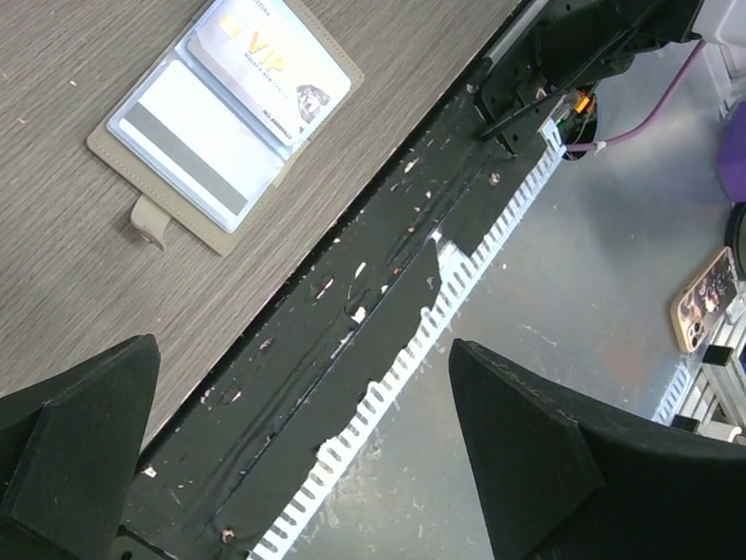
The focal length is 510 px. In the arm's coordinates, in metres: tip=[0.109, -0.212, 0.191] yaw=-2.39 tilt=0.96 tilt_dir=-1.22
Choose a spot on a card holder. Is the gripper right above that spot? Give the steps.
Card holder: pixel (185, 139)
Spot straight below the gripper: (160, 306)
Gap right in the image: about 0.012 m
Gap up in the image: about 0.099 m
Image right, in the arm's axes = (cos(yaw), sin(yaw)) = (cos(-2.39), sin(-2.39)) = (-0.731, -0.683)
Image up, in the arm's axes = (-sin(yaw), cos(yaw)) = (0.683, -0.731)
Move = gap right * image right + gap up * image up = 0.012 * (-0.731, -0.683) + 0.099 * (0.683, -0.731) = (0.059, -0.081) m
Target = tip + move = (0.109, -0.212) + (0.059, -0.081) = (0.168, -0.293) m
Distance to move = sqrt(0.059^2 + (-0.081)^2) = 0.100 m
Lined up (within 0.02 m)? 0.100 >= 0.02, so no
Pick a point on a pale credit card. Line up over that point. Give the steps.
Pale credit card: pixel (254, 46)
Spot straight below the gripper: (160, 306)
Gap right in the image: about 0.050 m
Gap up in the image: about 0.157 m
Image right, in the arm's axes = (cos(yaw), sin(yaw)) = (cos(-2.39), sin(-2.39)) = (-0.731, -0.683)
Image up, in the arm's axes = (-sin(yaw), cos(yaw)) = (0.683, -0.731)
Move = gap right * image right + gap up * image up = 0.050 * (-0.731, -0.683) + 0.157 * (0.683, -0.731) = (0.071, -0.149) m
Target = tip + move = (0.109, -0.212) + (0.071, -0.149) = (0.180, -0.361) m
Distance to move = sqrt(0.071^2 + (-0.149)^2) = 0.165 m
Already lined up (within 0.02 m)? 0.165 >= 0.02, so no
